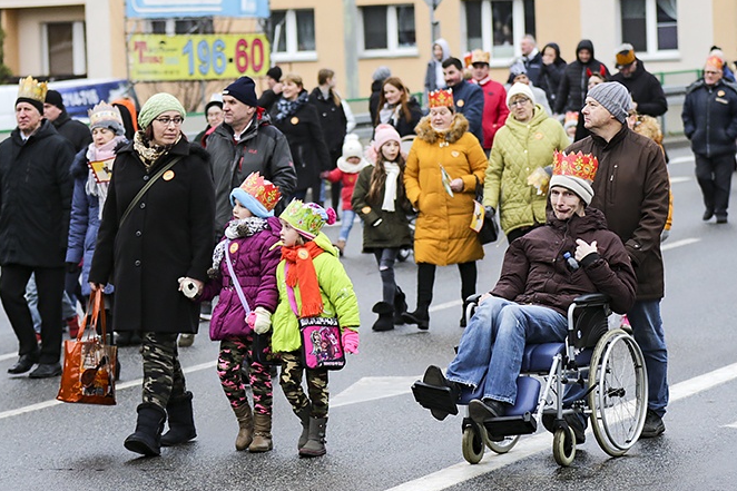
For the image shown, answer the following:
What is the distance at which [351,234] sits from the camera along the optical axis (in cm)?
2164

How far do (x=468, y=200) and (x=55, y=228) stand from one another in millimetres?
3203

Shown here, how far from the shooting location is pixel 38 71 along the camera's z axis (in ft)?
163

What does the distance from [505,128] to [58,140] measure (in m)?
3.49

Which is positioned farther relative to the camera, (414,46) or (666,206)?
(414,46)

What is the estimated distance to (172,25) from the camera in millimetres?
41940

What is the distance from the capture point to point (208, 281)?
9876 millimetres

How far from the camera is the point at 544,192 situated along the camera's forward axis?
13683 millimetres

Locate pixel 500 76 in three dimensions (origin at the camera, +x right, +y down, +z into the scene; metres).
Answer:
(3.19, -4.10, 43.29)

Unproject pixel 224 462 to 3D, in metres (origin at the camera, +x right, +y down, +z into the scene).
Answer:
(-0.77, 1.16, 9.52)

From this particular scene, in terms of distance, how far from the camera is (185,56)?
34111 millimetres

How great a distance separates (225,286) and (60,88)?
2834cm

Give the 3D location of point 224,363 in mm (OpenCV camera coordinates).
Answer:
(-783, 641, 9681)

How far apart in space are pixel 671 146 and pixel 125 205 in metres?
23.3

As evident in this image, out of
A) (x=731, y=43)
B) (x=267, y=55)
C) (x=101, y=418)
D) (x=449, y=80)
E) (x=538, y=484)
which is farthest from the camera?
(x=731, y=43)

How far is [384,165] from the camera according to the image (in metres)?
14.7

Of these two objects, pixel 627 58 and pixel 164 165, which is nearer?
pixel 164 165

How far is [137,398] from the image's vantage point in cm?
1178

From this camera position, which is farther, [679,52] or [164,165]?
[679,52]

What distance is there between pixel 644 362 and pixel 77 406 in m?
4.04

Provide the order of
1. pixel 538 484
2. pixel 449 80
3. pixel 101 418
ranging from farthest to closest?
pixel 449 80 > pixel 101 418 > pixel 538 484

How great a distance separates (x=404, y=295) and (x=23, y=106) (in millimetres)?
3883

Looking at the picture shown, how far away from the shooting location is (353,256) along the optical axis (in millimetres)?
19359
